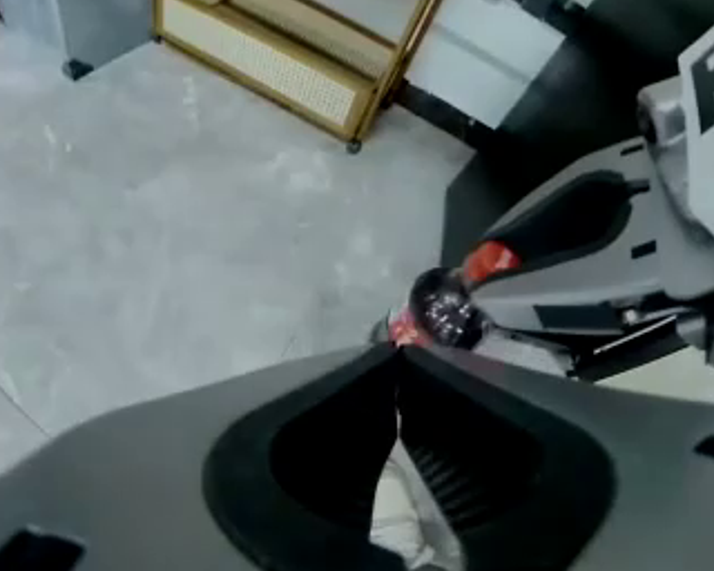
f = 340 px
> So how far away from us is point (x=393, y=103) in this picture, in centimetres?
92.7 cm
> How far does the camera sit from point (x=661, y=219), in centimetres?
9.6 cm
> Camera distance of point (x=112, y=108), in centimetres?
63.5 cm
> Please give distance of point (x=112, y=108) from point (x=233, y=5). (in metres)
0.550 m
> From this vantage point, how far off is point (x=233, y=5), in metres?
0.816 m
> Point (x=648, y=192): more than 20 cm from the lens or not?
No
